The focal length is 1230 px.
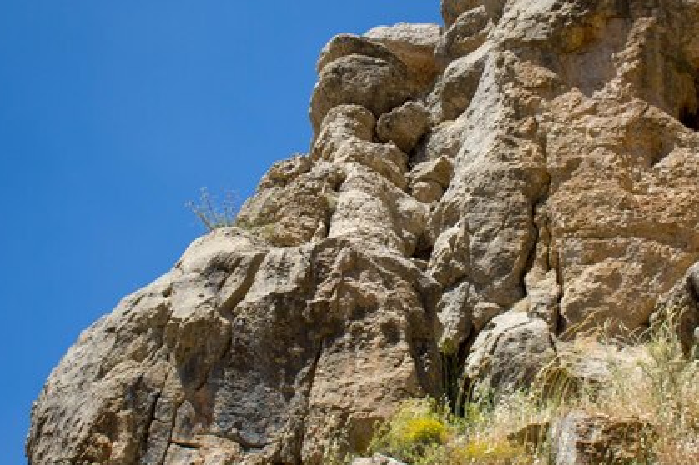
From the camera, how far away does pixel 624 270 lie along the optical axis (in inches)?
424

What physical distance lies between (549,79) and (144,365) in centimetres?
486

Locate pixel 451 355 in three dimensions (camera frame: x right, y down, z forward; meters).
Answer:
(0.93, 1.12, 11.15)

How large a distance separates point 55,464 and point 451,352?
355 cm

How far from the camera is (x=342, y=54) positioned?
1611 cm

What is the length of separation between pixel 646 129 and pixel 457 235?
2.08 meters

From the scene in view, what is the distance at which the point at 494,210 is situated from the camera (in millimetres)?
11691

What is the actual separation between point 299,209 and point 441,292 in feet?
7.05

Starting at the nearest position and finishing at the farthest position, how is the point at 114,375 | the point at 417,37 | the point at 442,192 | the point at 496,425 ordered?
1. the point at 496,425
2. the point at 114,375
3. the point at 442,192
4. the point at 417,37

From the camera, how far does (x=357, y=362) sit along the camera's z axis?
991 centimetres

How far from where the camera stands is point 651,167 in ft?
37.2

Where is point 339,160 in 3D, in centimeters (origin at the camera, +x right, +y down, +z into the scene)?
(-11, -82, 1402)

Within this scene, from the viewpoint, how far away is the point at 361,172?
13474 mm

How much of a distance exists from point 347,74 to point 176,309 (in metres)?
5.89

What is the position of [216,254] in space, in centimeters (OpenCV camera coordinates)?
(-120, 19, 1111)

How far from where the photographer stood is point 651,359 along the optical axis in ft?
30.7

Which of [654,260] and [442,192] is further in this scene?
[442,192]

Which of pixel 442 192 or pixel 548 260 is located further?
pixel 442 192

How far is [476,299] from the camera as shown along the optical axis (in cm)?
1144

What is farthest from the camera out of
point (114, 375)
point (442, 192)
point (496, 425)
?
point (442, 192)

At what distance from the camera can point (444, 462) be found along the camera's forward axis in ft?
28.4

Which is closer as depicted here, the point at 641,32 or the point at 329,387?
the point at 329,387

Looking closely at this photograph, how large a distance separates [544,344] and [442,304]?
70.2 inches
